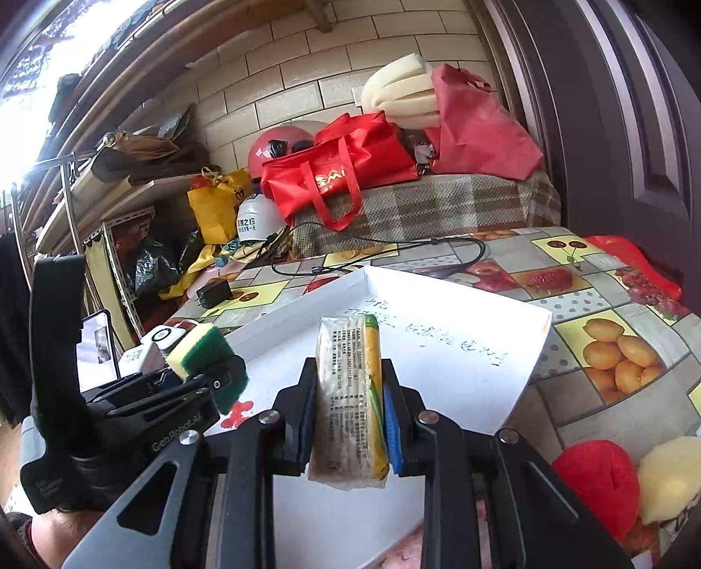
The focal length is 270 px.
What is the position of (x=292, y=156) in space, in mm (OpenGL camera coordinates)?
(-145, 374, -642)

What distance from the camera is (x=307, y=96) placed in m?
0.814

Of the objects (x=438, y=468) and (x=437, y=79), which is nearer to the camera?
(x=438, y=468)

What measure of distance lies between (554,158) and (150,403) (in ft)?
2.912

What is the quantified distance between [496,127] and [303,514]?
2.452 ft

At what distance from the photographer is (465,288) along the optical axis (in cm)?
24.7

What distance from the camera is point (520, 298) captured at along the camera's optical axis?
281mm

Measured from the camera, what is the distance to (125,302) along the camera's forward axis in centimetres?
79.4

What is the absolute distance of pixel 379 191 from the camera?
0.631 meters

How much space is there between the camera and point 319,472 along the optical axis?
8.0 cm

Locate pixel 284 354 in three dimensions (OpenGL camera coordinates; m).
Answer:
(-0.069, -0.063, -0.287)

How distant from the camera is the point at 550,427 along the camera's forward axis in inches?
5.23

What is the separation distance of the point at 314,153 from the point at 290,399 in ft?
2.237

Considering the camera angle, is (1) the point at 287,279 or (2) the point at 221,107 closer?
(1) the point at 287,279

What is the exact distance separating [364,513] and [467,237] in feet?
1.679

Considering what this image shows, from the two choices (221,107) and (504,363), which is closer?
(504,363)

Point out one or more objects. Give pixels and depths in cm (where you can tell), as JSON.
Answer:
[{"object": "fruit-patterned bench", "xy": [614, 346]}, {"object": "yellow tissue pack", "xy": [351, 403], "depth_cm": 9.4}]

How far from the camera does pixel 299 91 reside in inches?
31.74
